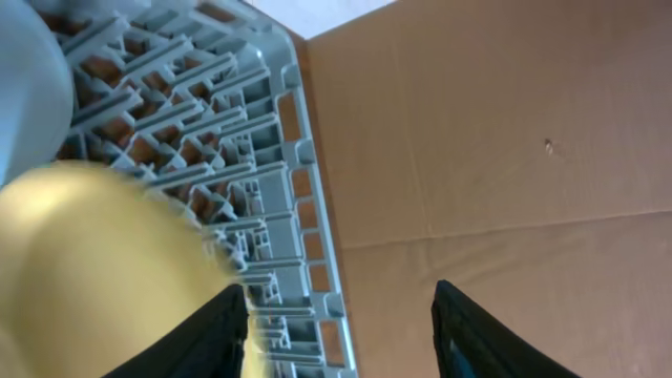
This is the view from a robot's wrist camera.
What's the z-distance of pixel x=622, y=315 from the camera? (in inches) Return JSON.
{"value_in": 17.1}
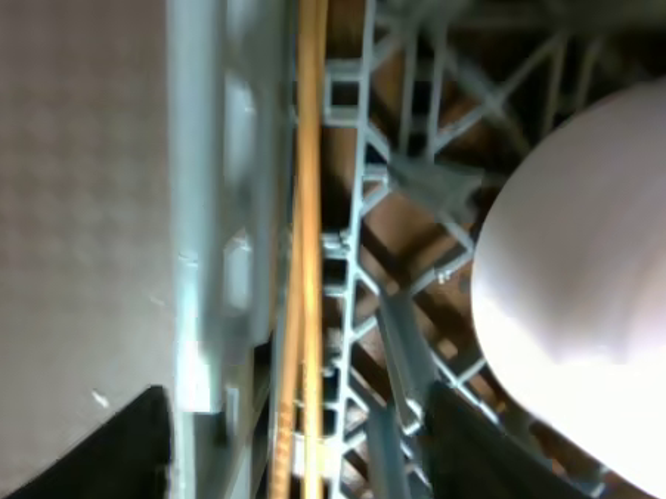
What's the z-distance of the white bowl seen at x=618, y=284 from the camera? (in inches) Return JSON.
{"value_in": 4.3}
